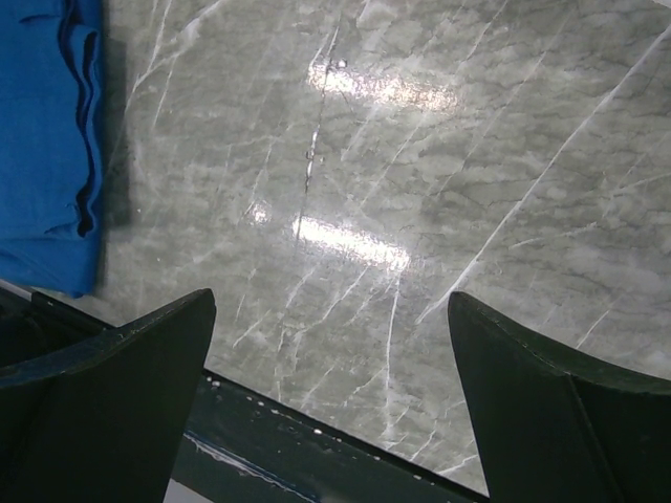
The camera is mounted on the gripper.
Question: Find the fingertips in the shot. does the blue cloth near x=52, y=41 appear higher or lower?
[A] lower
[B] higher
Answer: [B] higher

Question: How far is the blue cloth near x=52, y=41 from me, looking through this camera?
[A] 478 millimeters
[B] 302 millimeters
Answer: [B] 302 millimeters

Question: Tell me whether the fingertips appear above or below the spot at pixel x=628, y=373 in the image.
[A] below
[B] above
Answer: [B] above

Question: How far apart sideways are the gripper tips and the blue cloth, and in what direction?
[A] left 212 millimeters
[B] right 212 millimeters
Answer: [A] left 212 millimeters

